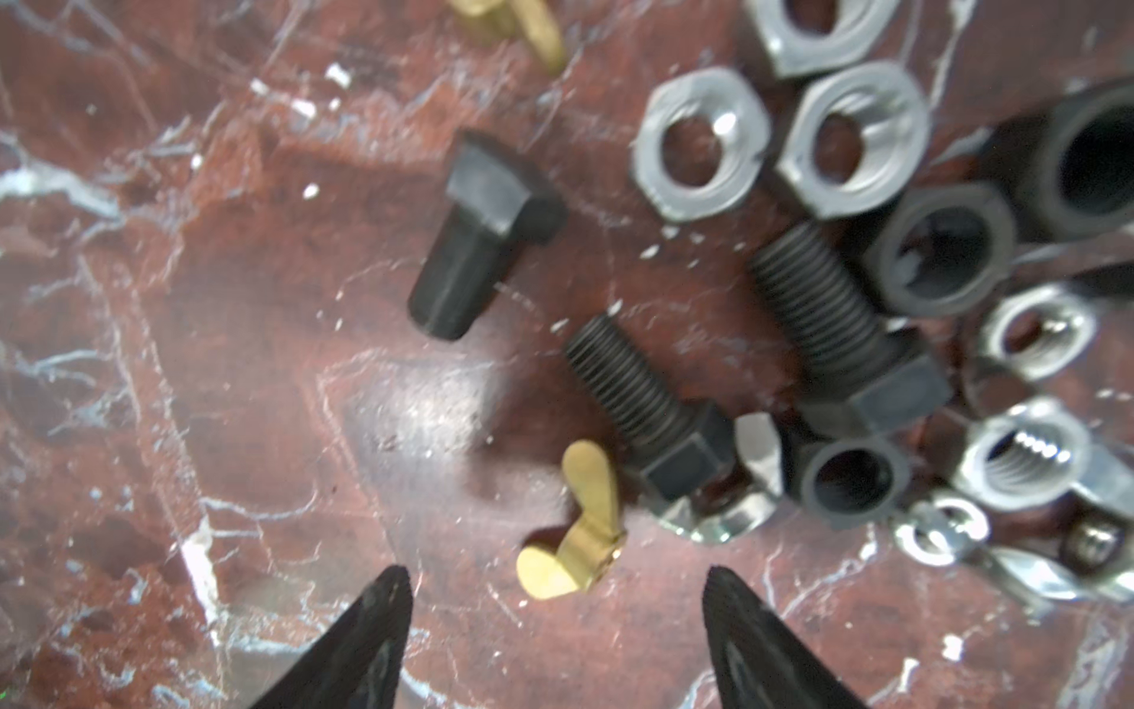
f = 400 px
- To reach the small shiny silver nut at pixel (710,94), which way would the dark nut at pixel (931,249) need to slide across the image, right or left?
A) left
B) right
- A
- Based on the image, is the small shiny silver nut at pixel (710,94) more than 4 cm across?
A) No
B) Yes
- A
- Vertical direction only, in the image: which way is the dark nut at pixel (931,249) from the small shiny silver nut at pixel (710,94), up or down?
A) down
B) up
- A
